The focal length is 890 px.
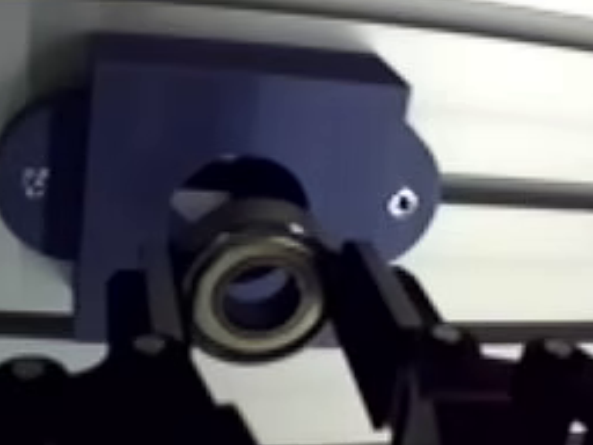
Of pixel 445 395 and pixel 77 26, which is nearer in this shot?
pixel 445 395

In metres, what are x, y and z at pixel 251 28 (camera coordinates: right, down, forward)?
(-0.011, -0.048, 0.218)

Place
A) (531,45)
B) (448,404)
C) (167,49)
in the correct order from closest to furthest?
(448,404), (167,49), (531,45)

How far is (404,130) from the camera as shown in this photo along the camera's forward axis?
23.3 cm

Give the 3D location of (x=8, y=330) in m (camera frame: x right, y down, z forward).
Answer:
(-0.082, 0.031, 0.245)

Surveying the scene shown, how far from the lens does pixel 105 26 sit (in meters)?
0.208

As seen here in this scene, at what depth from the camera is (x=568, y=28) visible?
245 mm

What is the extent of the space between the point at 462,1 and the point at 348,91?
52 mm

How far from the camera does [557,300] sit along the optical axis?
285 mm

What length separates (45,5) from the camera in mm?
202

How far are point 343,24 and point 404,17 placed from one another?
0.019m

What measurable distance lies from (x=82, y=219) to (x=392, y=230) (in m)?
0.085

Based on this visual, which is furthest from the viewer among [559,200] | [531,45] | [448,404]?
[559,200]

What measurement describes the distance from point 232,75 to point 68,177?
49 millimetres

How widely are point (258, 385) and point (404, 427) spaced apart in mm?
132

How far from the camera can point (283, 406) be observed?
0.279 meters

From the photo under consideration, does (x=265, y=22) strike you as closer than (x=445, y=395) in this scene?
No

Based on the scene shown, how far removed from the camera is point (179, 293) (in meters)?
0.171

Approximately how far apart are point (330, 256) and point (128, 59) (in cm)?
6.3

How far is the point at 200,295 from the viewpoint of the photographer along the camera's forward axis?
17.4 cm

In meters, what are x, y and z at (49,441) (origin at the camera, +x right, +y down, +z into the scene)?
(-0.034, 0.031, 0.119)

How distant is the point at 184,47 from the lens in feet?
0.675

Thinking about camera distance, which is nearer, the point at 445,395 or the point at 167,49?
the point at 445,395
